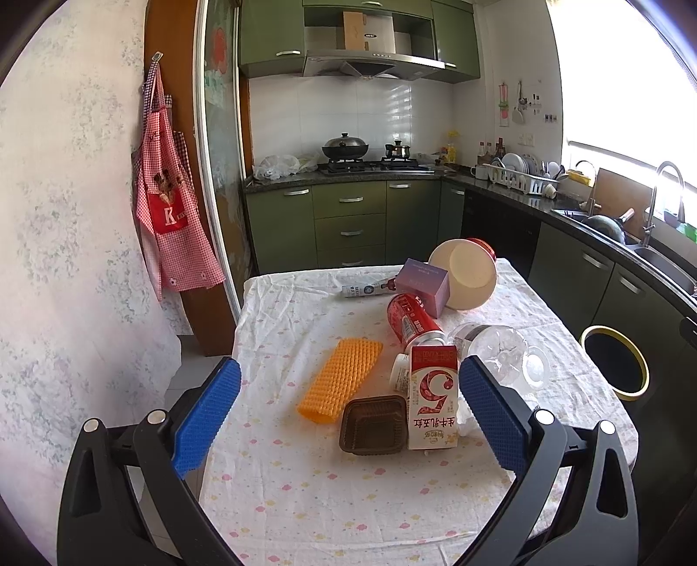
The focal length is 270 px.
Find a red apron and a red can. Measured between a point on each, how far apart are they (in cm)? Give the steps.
Red apron: at (177, 252), depth: about 91.3 cm
Red can: at (412, 325), depth: about 34.5 cm
Offset across the image: about 78.2 cm
Depth offset = 91.3 - 34.5 = 56.8 cm
Distance = sqrt(offset across the image^2 + depth offset^2) = sqrt(78.2^2 + 56.8^2) = 96.7 cm
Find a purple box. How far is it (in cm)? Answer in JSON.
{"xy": [427, 281], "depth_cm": 41.9}
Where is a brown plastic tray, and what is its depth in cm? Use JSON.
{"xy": [373, 423], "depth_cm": 28.8}
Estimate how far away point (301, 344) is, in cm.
41.3
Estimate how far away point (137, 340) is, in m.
0.727
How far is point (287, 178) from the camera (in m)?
1.571
